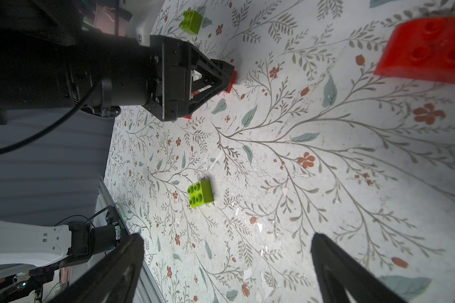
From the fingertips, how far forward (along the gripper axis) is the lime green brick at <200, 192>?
140 millimetres
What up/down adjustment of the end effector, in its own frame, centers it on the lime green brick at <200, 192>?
down by 87 millimetres
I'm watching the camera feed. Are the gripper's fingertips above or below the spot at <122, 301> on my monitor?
above
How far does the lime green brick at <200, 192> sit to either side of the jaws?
left by 46 millimetres
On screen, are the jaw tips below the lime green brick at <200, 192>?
yes
